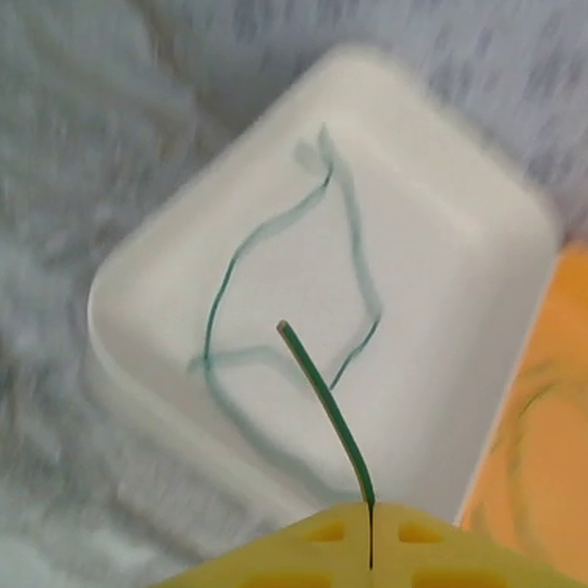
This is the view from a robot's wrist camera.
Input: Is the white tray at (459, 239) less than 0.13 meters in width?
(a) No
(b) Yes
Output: (a)
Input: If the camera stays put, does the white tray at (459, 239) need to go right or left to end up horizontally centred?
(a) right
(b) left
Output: (b)
